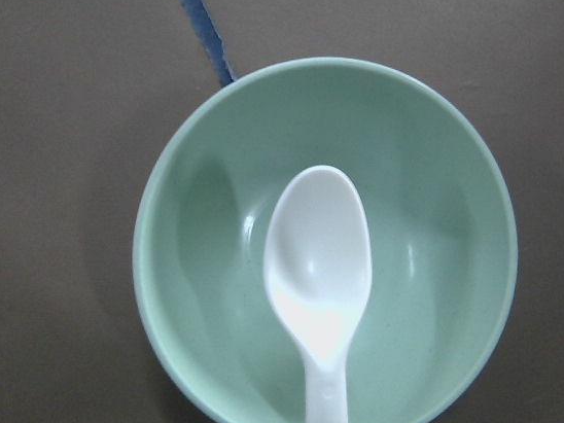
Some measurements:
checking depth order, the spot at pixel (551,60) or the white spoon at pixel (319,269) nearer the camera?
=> white spoon at pixel (319,269)
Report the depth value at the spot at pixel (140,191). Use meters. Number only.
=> 0.212
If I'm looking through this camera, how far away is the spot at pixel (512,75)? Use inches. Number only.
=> 9.2
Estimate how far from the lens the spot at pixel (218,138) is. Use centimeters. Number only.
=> 18.1
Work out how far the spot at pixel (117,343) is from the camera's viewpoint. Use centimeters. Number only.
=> 20.7
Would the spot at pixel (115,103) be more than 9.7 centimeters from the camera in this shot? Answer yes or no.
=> yes
